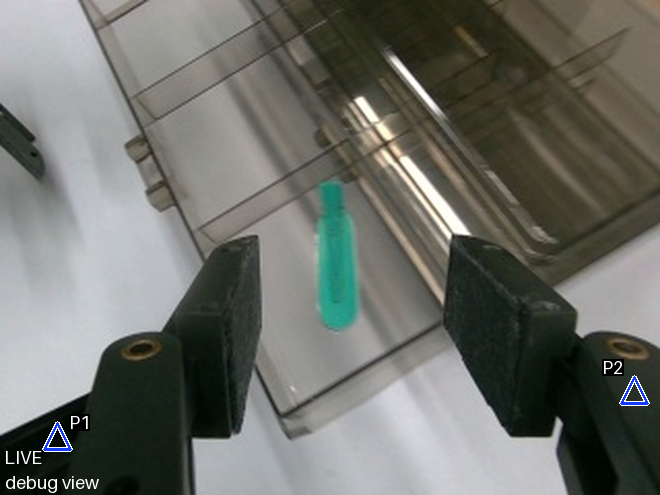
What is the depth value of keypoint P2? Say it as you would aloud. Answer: six centimetres
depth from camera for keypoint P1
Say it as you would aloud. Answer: six centimetres
